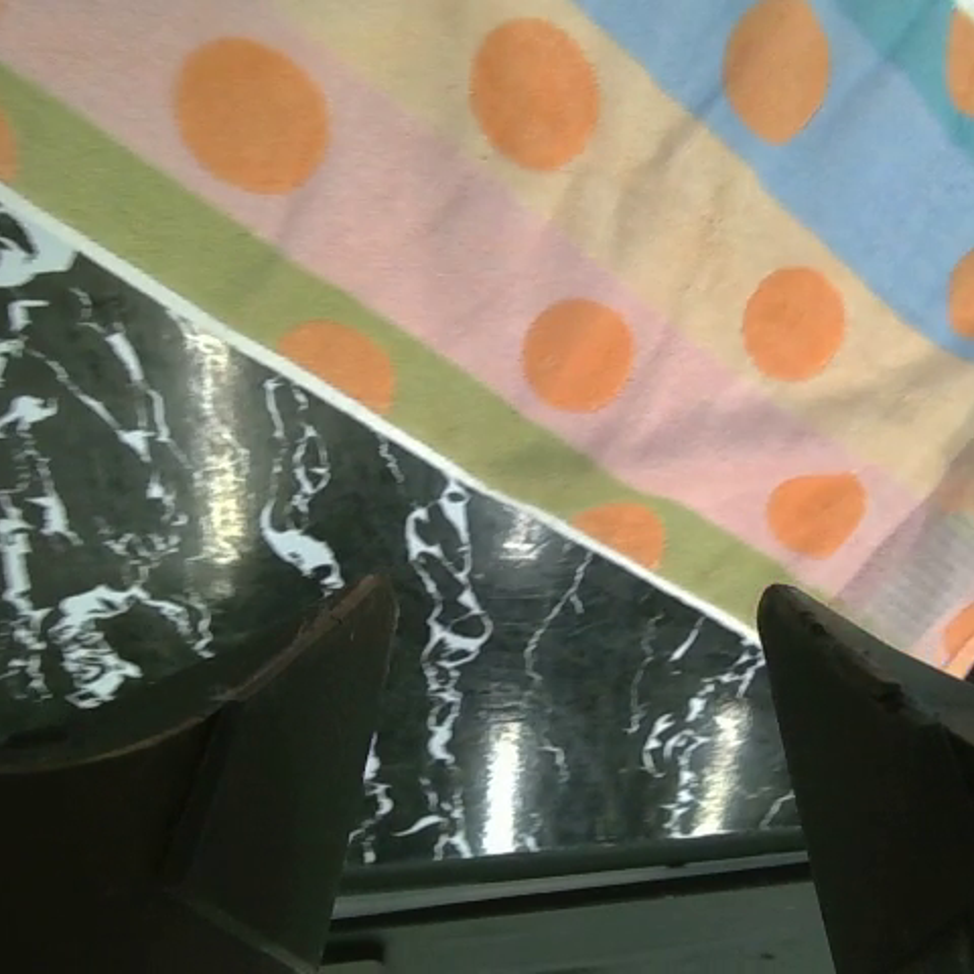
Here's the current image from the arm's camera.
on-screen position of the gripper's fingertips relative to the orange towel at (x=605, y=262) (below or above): Below.
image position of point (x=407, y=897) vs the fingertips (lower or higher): Lower.
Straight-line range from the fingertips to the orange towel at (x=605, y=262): 17.5 centimeters.
